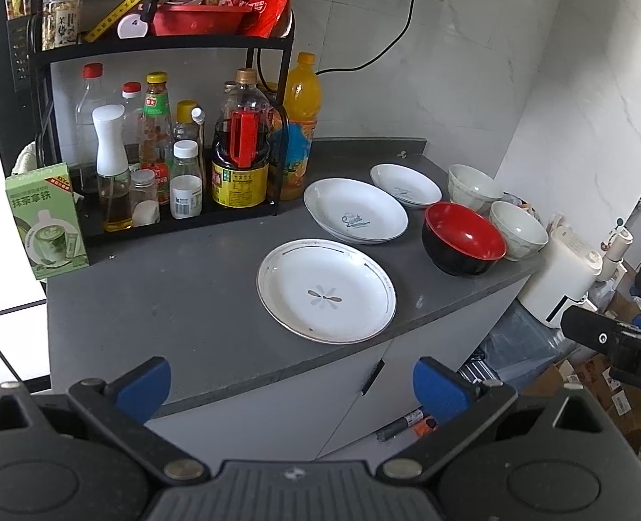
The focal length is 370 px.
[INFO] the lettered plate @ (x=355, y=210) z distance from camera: 750 mm
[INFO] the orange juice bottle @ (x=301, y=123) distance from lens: 627 mm
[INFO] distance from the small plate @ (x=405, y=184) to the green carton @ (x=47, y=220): 768 mm
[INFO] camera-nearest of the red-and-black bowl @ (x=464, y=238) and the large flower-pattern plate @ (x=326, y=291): The large flower-pattern plate
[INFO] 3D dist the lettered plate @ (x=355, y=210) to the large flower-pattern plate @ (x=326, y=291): 248 mm
